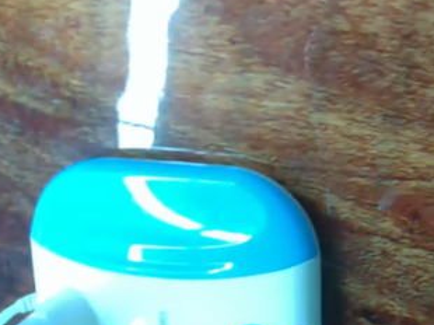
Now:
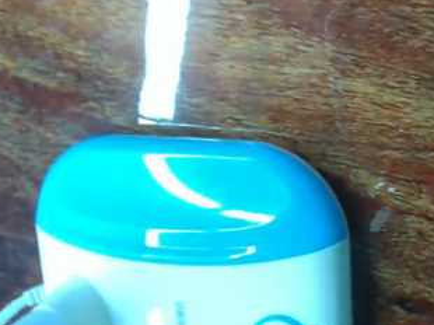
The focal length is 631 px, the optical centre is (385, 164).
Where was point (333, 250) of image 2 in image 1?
[305, 266]
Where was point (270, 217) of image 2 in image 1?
[247, 237]
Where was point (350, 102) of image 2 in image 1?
[322, 134]
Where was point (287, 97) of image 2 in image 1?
[266, 127]
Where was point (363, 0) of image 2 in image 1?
[335, 45]
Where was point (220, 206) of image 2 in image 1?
[200, 227]
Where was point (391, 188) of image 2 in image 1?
[358, 211]
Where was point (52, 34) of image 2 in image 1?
[50, 65]
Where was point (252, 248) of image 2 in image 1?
[230, 264]
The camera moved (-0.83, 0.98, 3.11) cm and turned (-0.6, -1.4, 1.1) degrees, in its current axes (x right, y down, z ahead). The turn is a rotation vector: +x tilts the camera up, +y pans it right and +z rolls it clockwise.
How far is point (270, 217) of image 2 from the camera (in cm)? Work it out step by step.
Match in image 1: (247, 237)
Lens distortion: small
With the camera's turn undone = (247, 237) rotated by (0.6, 1.4, -1.1) degrees = (265, 232)
Shift in y = 232 - 217 = 15 px
Pixels from centre = 232 - 164 = 68 px
Depth = (focal length × move down - pixels from centre × move ahead) / shift = (631 × 0.98 - 68 × 3.11) / 15 = (618.38 - 211.48) / 15 = 406.9 / 15 = 27.1 cm
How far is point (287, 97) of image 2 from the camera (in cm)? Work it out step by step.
Match in image 1: (266, 127)
Lens distortion: small
With the camera's turn undone = (266, 127) rotated by (0.6, 1.4, -1.1) degrees = (281, 123)
Shift in y = 123 - 97 = 26 px
Pixels from centre = 123 - 164 = -41 px
Depth = (focal length × move down - pixels from centre × move ahead) / shift = (631 × 0.98 - (-41) × 3.11) / 26 = (618.38 - (-127.51)) / 26 = 745.89 / 26 = 28.7 cm
